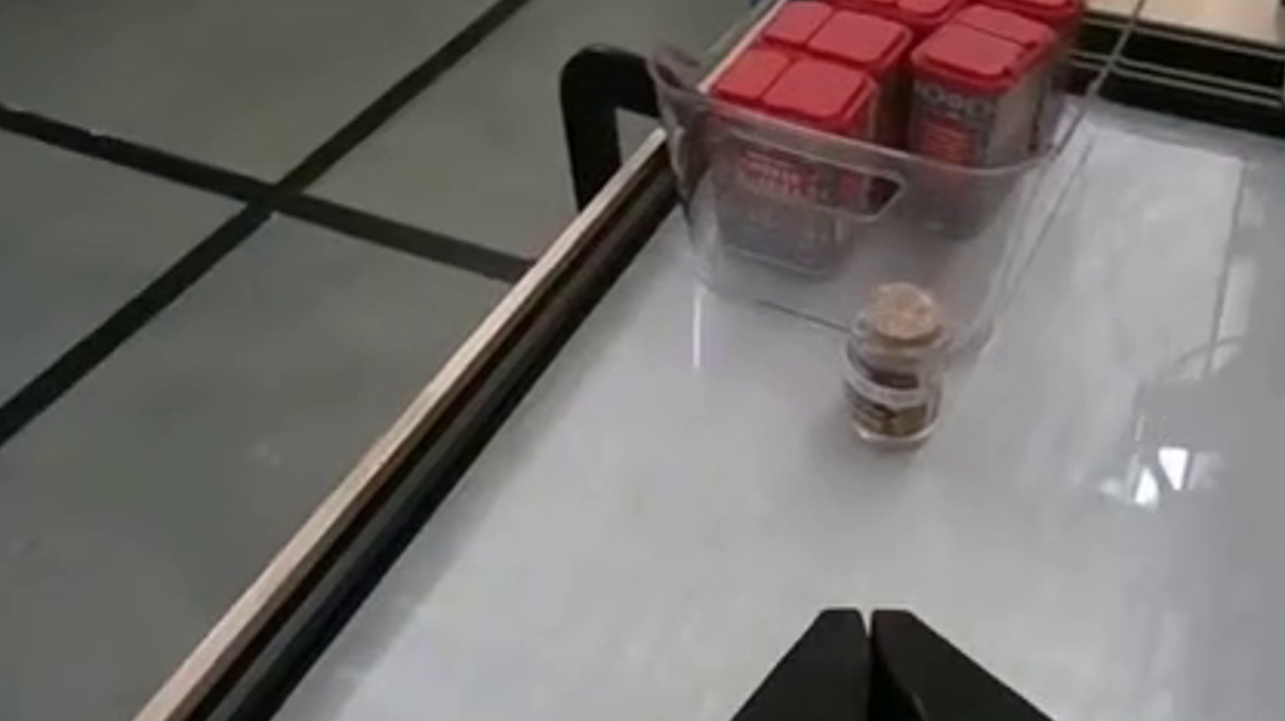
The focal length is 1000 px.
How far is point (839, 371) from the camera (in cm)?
44.6
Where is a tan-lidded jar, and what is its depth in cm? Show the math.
Position in the image: (895, 349)
Opposite edges: (887, 445), (902, 286)
Apparent size = sqrt((902 - 887)^2 + (445 - 286)^2) = 160 px
Actual size: about 6.5 cm
Depth = focal length * actual size / apparent size = 1000 * 6.5 / 160 = 40.6 cm
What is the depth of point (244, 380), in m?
1.636
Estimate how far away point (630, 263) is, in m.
0.493
